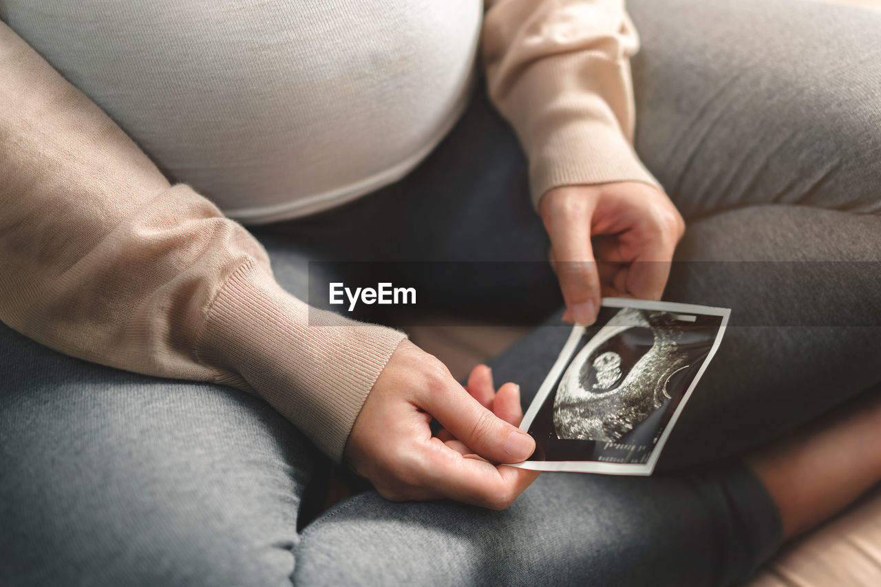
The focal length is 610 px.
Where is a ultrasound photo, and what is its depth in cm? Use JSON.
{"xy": [622, 386], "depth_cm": 32.3}
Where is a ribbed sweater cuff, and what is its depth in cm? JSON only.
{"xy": [295, 355], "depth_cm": 30.5}
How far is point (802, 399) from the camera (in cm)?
37.7
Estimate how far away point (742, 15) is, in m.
0.42
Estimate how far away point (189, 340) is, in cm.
30.8
